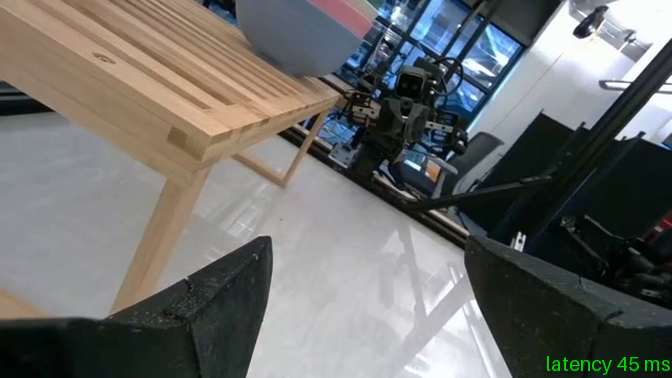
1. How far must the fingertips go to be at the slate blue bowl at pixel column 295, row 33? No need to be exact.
12 inches
